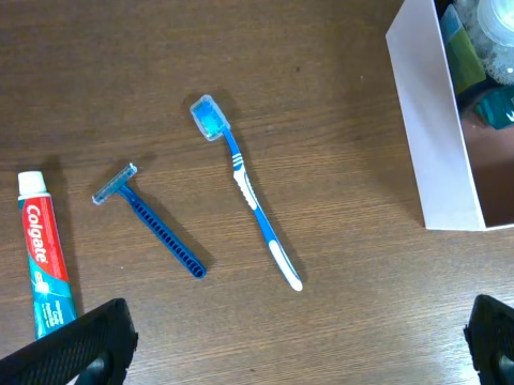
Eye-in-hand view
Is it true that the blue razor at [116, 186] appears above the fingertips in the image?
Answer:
yes
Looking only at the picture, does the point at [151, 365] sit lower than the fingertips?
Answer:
yes
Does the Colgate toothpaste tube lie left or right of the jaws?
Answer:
left
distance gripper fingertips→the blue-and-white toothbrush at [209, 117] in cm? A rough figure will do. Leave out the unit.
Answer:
25
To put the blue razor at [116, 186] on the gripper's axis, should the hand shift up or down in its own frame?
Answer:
down
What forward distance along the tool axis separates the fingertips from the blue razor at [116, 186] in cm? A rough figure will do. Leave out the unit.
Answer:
20
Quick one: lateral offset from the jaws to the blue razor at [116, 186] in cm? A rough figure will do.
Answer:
left 16
